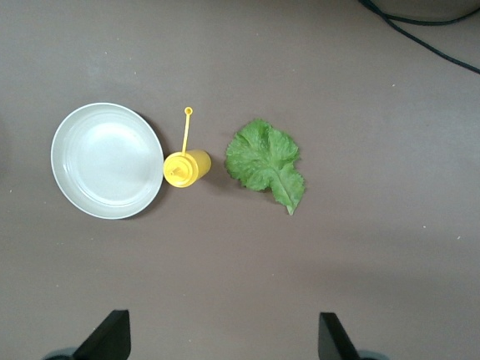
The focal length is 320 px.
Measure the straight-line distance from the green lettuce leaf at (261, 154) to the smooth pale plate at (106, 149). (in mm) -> 272 mm.
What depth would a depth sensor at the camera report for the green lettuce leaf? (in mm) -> 548 mm.
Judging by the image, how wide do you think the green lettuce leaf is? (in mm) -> 142 mm.
